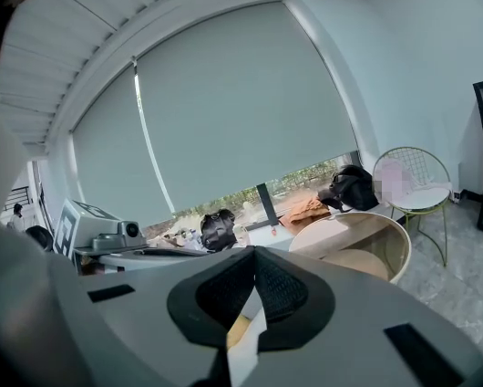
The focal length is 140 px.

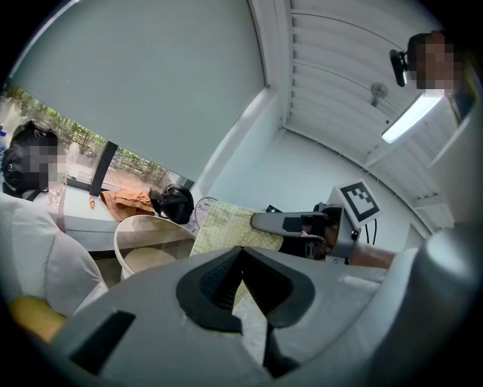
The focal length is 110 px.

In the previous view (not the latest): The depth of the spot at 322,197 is 0.956 metres.
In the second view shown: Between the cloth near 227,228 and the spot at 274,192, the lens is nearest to the cloth near 227,228.
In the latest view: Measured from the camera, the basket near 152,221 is 0.728 metres away.
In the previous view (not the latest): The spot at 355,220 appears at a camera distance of 0.737 metres.
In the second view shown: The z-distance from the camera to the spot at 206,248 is 0.175 metres.
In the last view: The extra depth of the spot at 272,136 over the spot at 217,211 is 2.025 metres.
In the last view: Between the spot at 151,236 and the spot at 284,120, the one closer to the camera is the spot at 151,236.
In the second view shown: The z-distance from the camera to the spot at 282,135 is 2.336 metres.
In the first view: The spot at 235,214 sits 1.433 metres from the camera.
